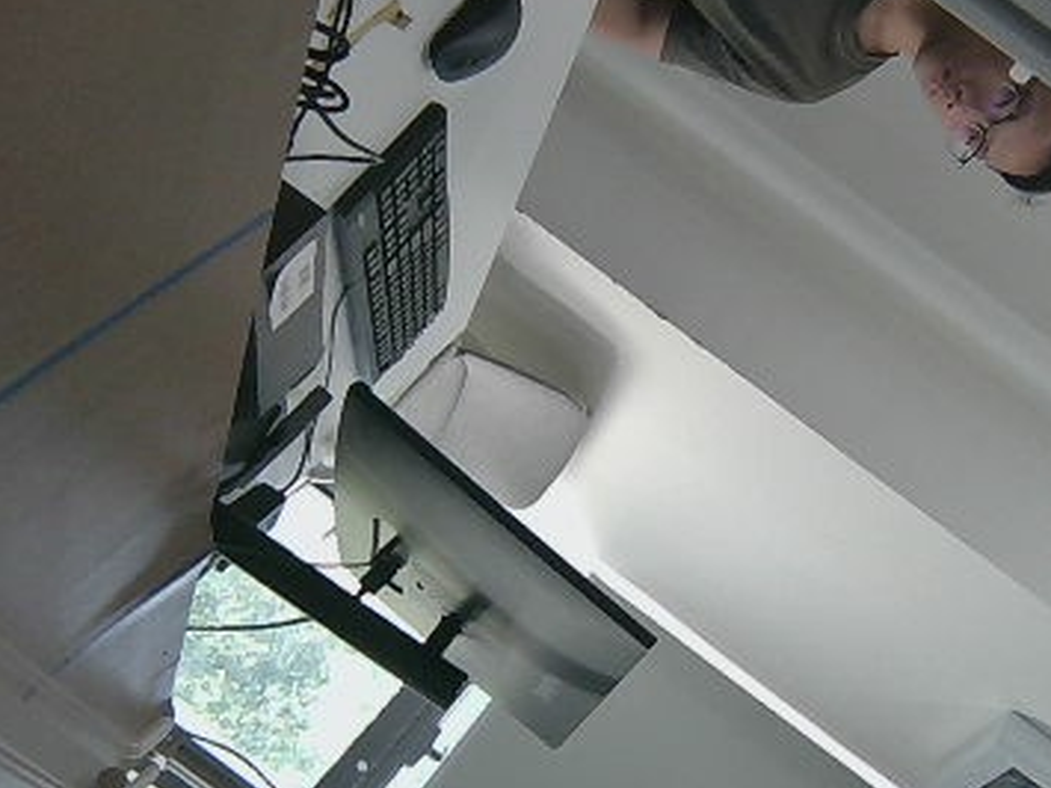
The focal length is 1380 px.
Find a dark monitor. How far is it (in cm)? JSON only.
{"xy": [424, 537], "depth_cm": 119.4}
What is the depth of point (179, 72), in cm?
63.4
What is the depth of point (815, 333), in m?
2.550
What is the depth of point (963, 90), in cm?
175.1
